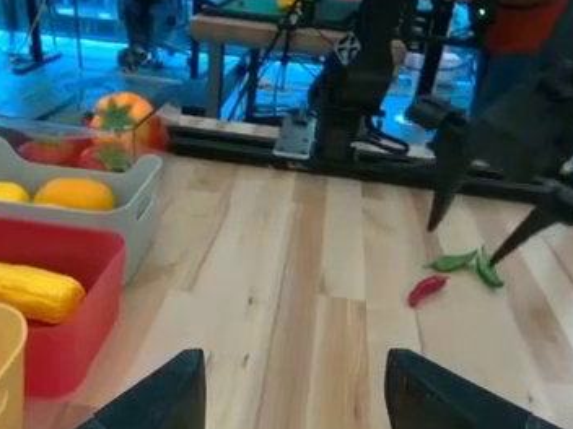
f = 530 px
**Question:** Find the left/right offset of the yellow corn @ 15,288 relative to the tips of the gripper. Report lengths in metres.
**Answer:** That's 0.187 m to the left.

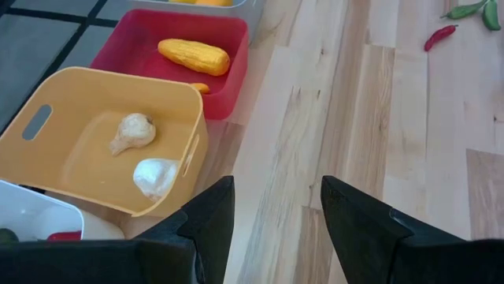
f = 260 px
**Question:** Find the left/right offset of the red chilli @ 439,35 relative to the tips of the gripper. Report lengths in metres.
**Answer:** That's 0.257 m to the right.

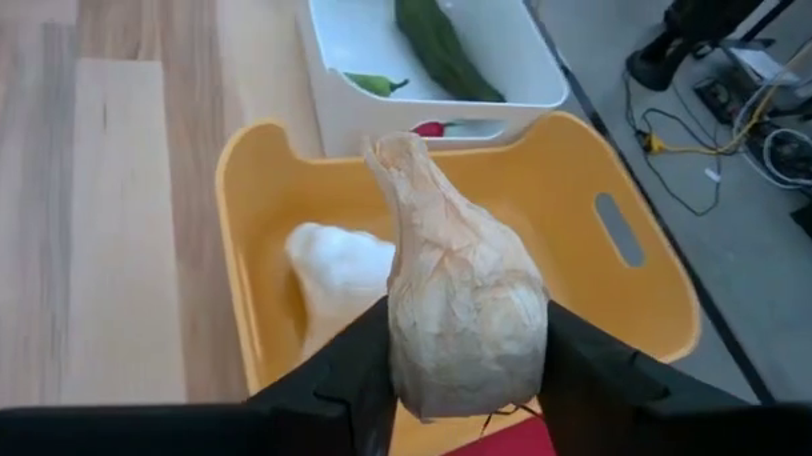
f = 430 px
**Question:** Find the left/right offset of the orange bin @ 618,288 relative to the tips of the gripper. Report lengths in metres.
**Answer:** That's 0.099 m to the right.

